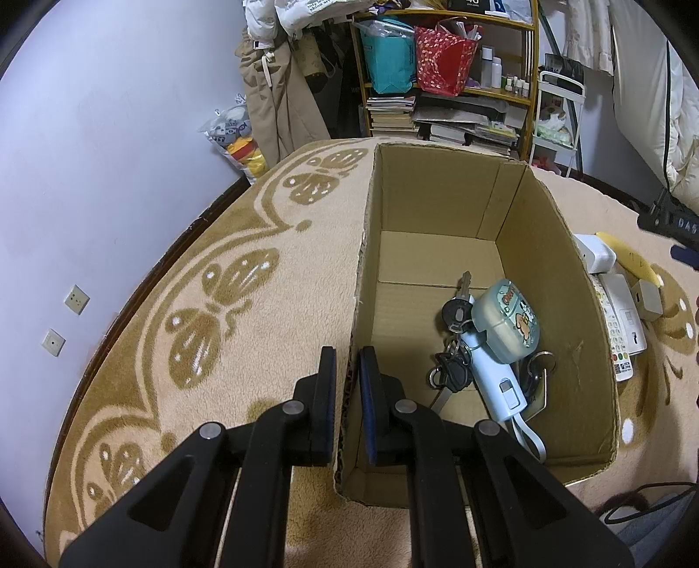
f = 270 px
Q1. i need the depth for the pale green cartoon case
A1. approx. 14.7cm

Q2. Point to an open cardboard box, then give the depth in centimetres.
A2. (437, 205), 24.7cm

